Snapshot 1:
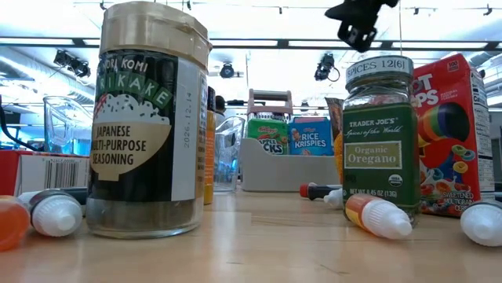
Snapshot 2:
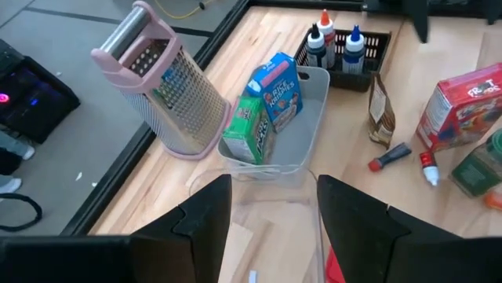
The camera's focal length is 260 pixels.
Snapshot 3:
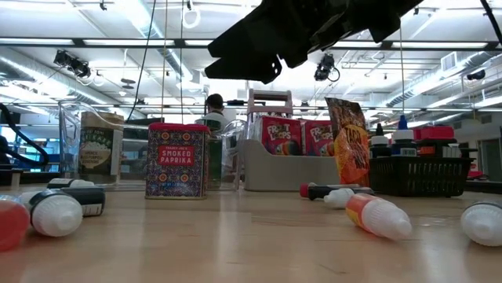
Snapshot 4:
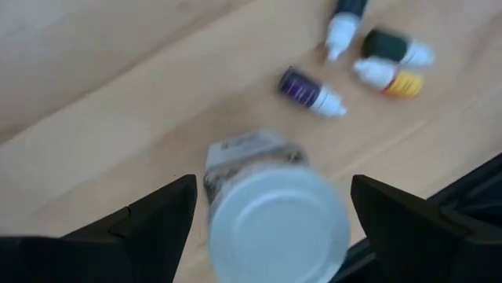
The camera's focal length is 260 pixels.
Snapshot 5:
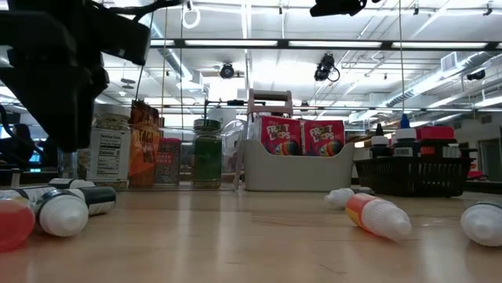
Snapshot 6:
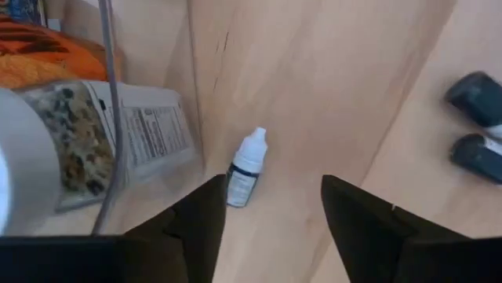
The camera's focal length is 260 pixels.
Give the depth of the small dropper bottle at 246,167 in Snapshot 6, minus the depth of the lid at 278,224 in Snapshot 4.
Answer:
70 mm
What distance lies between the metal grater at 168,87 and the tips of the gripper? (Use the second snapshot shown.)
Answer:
Around 327 mm
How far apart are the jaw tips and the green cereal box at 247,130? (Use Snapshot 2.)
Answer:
Around 239 mm
